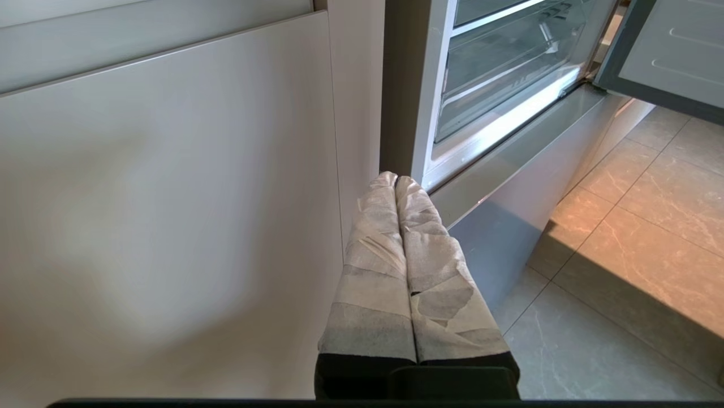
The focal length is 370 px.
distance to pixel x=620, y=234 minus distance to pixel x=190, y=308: 1128 millimetres.
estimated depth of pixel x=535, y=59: 710 millimetres.
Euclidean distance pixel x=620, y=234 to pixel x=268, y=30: 1676 millimetres.
